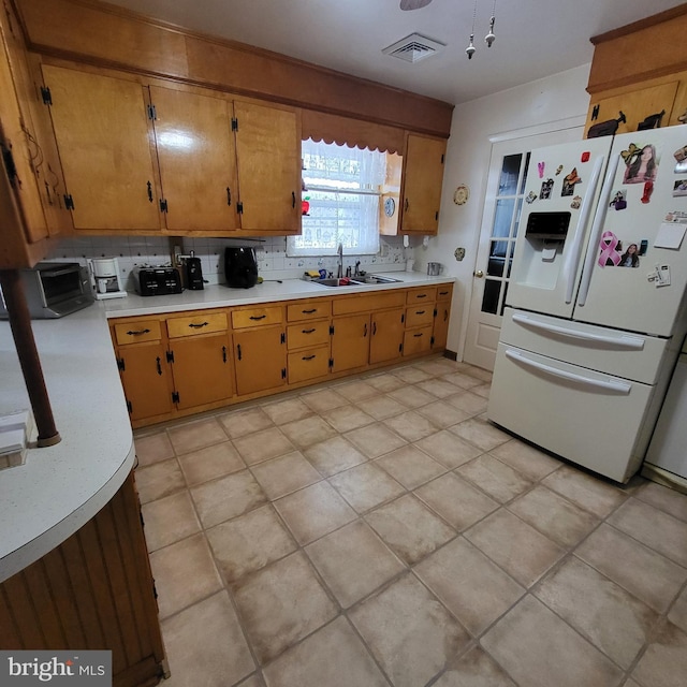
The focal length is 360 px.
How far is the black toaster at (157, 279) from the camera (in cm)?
256.8
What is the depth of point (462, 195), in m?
3.615
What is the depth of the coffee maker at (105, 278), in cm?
240.4
